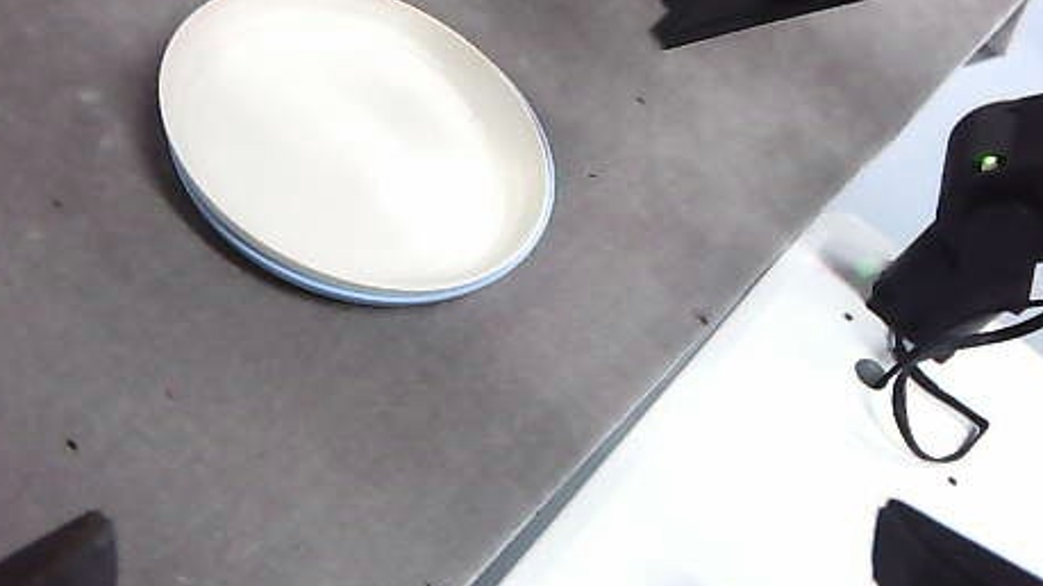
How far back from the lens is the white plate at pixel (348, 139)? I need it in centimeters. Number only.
54.6
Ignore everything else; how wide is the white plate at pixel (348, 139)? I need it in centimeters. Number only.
20.7
